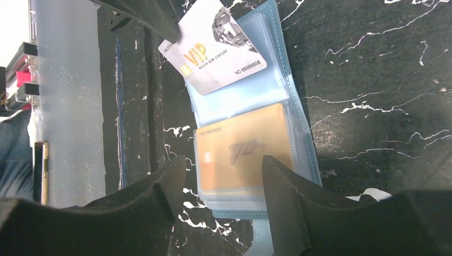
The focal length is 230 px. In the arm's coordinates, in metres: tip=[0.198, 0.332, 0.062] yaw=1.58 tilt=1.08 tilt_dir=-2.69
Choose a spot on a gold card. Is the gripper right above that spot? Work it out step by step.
Gold card: at (234, 141)
Where the gripper would land: (246, 157)
Error right in the image ≈ -0.011 m
Error up in the image ≈ 0.011 m
Image right, in the arm's axes = (cos(yaw), sin(yaw)) = (cos(1.58), sin(1.58)) = (-0.009, 1.000)
Image up, in the arm's axes = (-sin(yaw), cos(yaw)) = (-1.000, -0.009)
Move = error right · image right + error up · image up = -0.011 · (-0.009, 1.000) + 0.011 · (-1.000, -0.009) = (-0.011, -0.011) m
Target = tip + move = (0.198, 0.332) + (-0.011, -0.011) = (0.187, 0.321) m
Distance to move = √((-0.011)² + (-0.011)²) = 0.016 m
Lined up (within 0.02 m)? 0.016 < 0.02, so yes
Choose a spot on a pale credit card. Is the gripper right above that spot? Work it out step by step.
Pale credit card: at (214, 55)
Where the gripper would land: (246, 157)
Error right in the image ≈ -0.006 m
Error up in the image ≈ 0.069 m
Image right, in the arm's axes = (cos(yaw), sin(yaw)) = (cos(1.58), sin(1.58)) = (-0.009, 1.000)
Image up, in the arm's axes = (-sin(yaw), cos(yaw)) = (-1.000, -0.009)
Move = error right · image right + error up · image up = -0.006 · (-0.009, 1.000) + 0.069 · (-1.000, -0.009) = (-0.069, -0.007) m
Target = tip + move = (0.198, 0.332) + (-0.069, -0.007) = (0.129, 0.325) m
Distance to move = √((-0.069)² + (-0.007)²) = 0.069 m
Lined up (within 0.02 m)? 0.069 ≥ 0.02, so no
